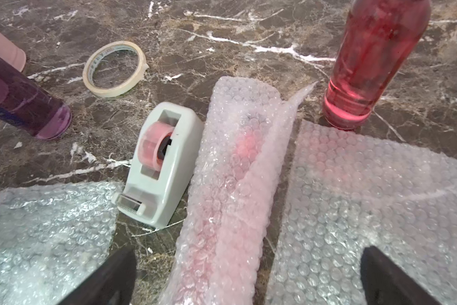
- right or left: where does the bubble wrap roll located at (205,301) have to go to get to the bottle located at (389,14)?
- Right.
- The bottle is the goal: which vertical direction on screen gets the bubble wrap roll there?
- Up.
